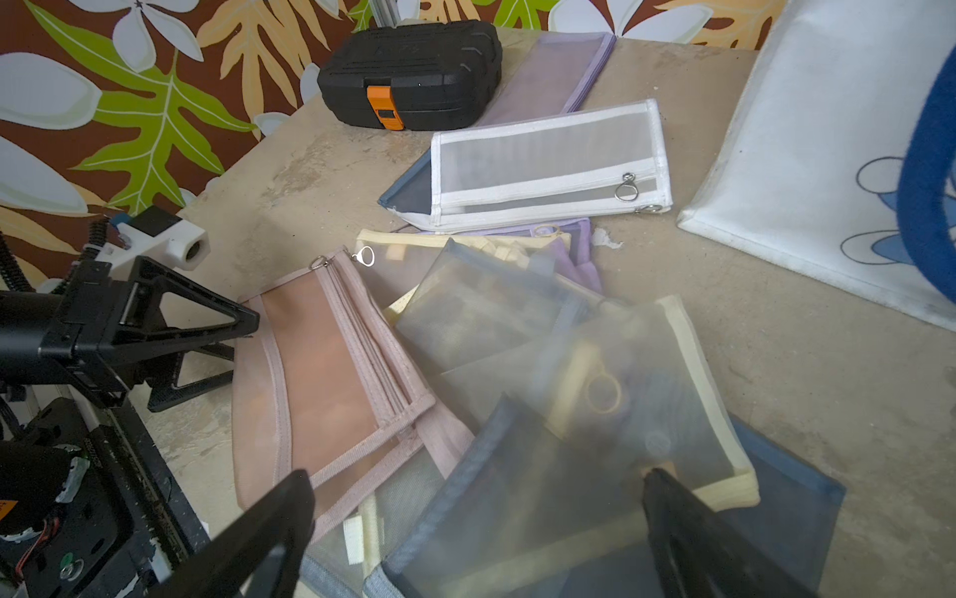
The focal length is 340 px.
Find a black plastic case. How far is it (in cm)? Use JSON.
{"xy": [439, 63], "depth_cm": 40.7}
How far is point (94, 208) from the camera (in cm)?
46.4
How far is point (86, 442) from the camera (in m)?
0.32
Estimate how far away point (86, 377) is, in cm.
20.8
